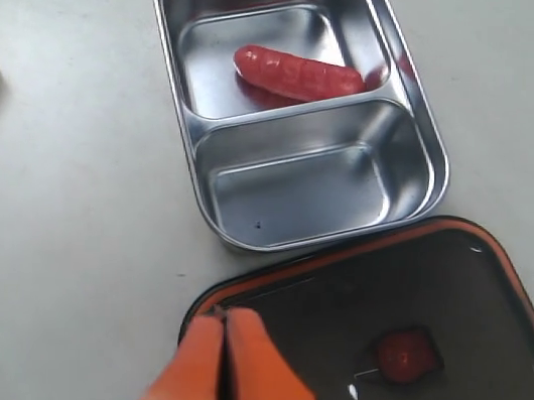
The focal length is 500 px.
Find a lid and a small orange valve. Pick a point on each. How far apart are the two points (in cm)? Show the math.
Lid: pixel (472, 296), depth ≈ 33.2 cm
Small orange valve: pixel (405, 357), depth ≈ 31.1 cm
Offset in the image plane ≈ 6.2 cm
Depth offset = 33.2 - 31.1 = 2.1 cm
Distance = √(offset in the image plane² + depth offset²) = √(6.2² + 2.1²) = 6.5 cm
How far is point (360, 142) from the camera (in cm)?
36.3
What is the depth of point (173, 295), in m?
0.329
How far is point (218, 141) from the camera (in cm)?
32.4
